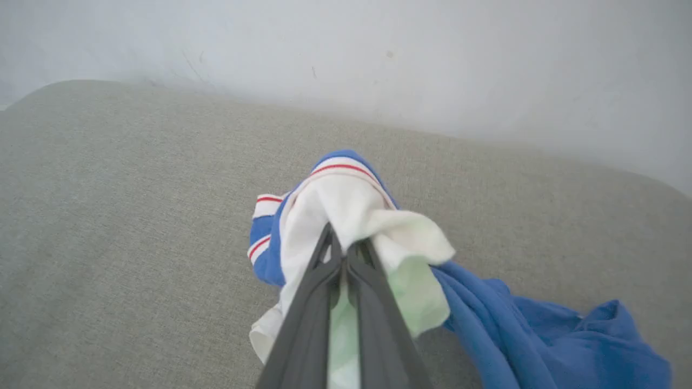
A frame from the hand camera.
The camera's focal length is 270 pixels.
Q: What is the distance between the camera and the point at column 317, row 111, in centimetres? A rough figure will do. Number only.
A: 52
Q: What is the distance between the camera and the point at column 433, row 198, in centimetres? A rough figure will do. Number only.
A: 29
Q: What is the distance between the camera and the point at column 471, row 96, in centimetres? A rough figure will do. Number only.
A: 40
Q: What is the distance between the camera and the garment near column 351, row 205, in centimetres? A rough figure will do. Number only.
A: 10
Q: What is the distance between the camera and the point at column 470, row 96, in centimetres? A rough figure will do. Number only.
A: 40
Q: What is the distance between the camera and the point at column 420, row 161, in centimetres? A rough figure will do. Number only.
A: 33
